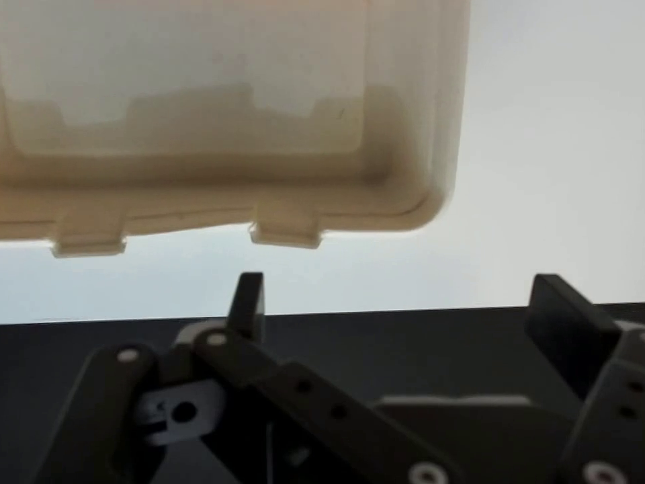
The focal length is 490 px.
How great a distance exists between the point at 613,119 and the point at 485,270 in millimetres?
102

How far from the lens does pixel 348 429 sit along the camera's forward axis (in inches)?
3.12

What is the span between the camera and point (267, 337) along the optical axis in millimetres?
268

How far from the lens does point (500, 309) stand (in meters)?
0.286

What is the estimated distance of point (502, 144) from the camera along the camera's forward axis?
0.855ft

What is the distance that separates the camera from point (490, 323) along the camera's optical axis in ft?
0.942

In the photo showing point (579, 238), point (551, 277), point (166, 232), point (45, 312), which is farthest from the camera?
point (579, 238)

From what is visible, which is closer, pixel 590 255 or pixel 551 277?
pixel 551 277

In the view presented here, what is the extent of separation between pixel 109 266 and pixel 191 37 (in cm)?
11.9

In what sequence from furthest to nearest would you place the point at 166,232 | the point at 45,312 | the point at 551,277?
the point at 45,312 → the point at 166,232 → the point at 551,277

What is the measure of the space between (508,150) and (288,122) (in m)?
0.116

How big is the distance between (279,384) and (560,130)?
23.2 cm

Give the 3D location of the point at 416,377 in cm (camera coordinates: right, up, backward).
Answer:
(5.5, -7.9, -28.9)

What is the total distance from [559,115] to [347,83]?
0.113 m

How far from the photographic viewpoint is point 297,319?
270mm

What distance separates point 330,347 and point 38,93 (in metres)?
0.194

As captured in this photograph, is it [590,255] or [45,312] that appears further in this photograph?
[590,255]

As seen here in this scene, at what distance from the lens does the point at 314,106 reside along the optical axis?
0.237 m

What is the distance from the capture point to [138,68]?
0.728 ft

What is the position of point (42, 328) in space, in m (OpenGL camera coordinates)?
(-0.145, -0.045, -0.250)

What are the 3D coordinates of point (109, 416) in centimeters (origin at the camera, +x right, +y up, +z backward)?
(-3.9, -3.2, -8.8)

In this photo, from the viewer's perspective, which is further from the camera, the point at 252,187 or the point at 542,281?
the point at 252,187

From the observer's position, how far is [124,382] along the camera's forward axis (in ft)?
0.320
